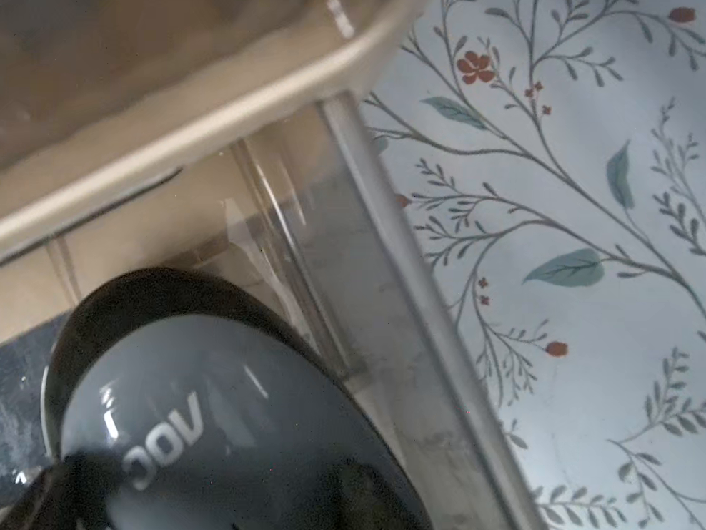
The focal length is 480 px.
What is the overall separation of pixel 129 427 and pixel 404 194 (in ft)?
0.544

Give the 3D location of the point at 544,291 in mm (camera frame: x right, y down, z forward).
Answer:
(75, 9, 234)

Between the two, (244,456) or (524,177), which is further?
(524,177)

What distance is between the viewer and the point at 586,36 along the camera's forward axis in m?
0.249

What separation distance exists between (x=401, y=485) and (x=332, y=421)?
0.053ft

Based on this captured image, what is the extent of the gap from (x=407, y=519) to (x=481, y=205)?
0.557ft

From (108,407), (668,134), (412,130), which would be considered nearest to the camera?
(108,407)

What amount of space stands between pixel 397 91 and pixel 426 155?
30 millimetres

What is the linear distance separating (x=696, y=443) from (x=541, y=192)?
107mm

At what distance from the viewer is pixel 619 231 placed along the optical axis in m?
0.243

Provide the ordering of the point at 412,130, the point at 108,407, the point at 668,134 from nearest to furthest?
the point at 108,407
the point at 412,130
the point at 668,134

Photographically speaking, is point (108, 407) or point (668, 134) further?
point (668, 134)

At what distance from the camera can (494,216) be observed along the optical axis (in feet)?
0.761

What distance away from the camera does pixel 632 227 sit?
244mm

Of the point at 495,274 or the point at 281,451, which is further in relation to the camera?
the point at 495,274

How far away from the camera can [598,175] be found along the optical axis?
244 millimetres

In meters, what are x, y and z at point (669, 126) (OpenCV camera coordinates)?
(0.131, -0.058, 0.252)

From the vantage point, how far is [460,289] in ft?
0.742

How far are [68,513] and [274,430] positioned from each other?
1.45 inches

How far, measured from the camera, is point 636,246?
0.244m

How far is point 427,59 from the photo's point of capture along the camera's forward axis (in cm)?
23.2

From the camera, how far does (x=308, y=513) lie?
0.283ft

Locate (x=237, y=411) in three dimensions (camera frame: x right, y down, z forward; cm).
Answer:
(-2.1, 2.4, 8.4)
